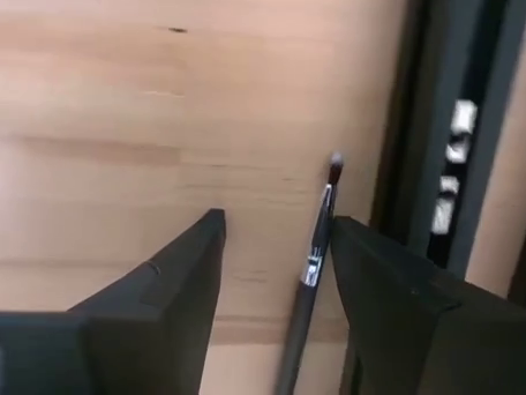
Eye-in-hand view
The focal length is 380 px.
**How far are the fingers' ends from the black frame rail at pixel (x=422, y=153)?
1) 0.031 m
2) 0.046 m**
2) 0.046 m

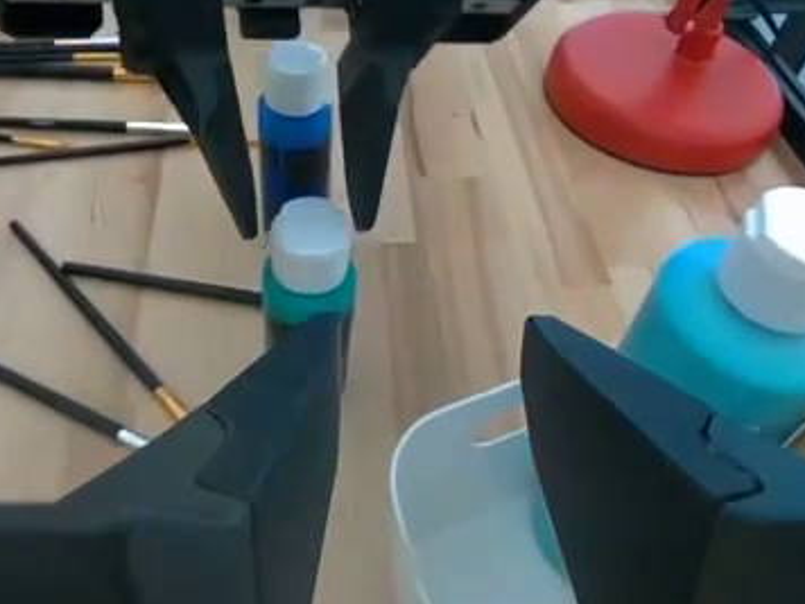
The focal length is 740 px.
**How far are the fingers' ends from the small blue bottle at pixel (x=295, y=127)?
1) 0.757 m
2) 0.229 m
3) 0.416 m**
2) 0.229 m

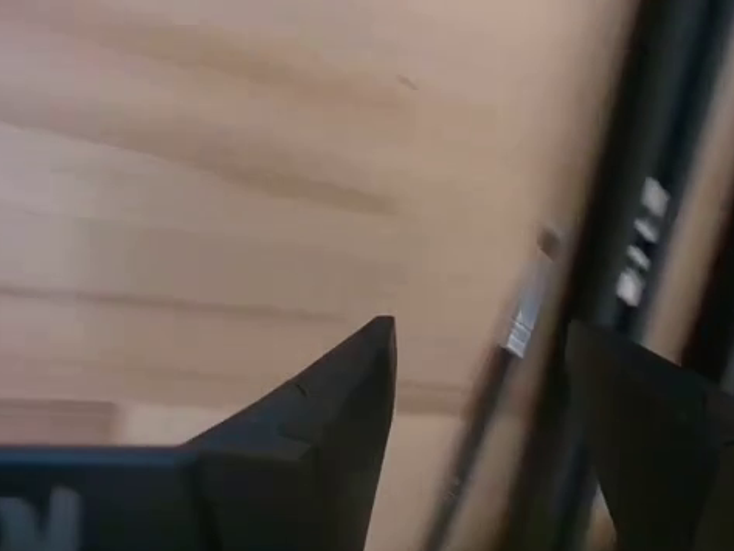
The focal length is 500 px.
**How far are the fingers' ends from the black frame rail at pixel (x=643, y=171)?
1) 0.163 m
2) 0.072 m
3) 0.108 m
4) 0.047 m**
2) 0.072 m

